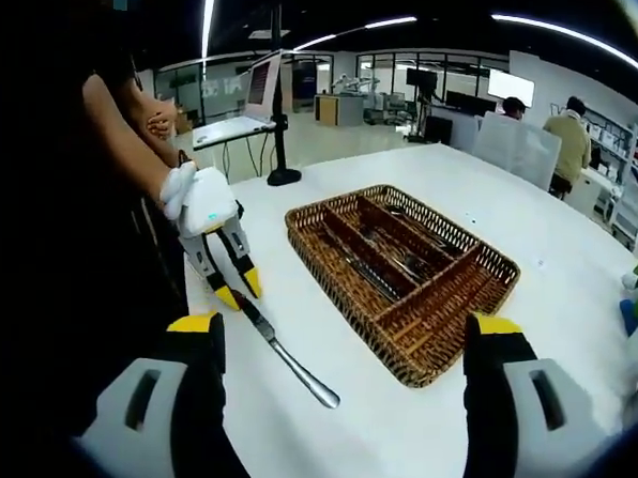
Query: Range to the surface at (371, 92), in metres? Tell me briefly.
Result: The depth is 4.7m.
Query: Estimate depth: the surface at (437, 278). Report lengths in metres. Tell me briefly.
Result: Somewhere near 0.3m.
Query: which of the surface at (350, 60) and the surface at (415, 61) does the camera see from farther away
Tell me briefly.
Result: Farther: the surface at (350, 60)
Query: Distance of the surface at (507, 91) from the lens, in metres? Tell me briefly.
Result: Roughly 1.5m.
